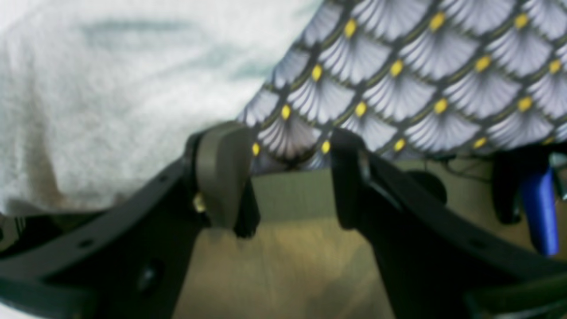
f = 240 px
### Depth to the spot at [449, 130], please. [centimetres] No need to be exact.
It's roughly 12 cm from the lens.

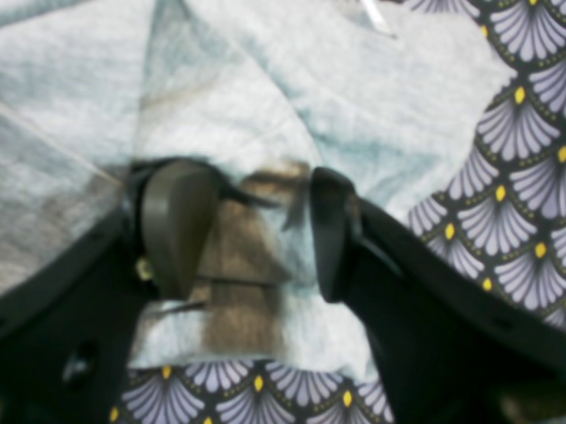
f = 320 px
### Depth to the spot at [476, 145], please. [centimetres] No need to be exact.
It's roughly 14 cm from the lens.

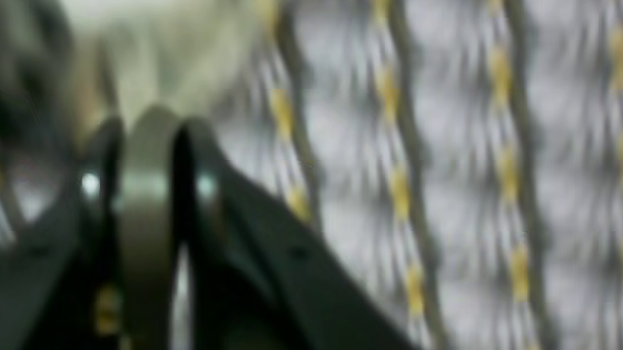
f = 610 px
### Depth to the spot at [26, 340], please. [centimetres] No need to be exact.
It's roughly 6 cm from the lens.

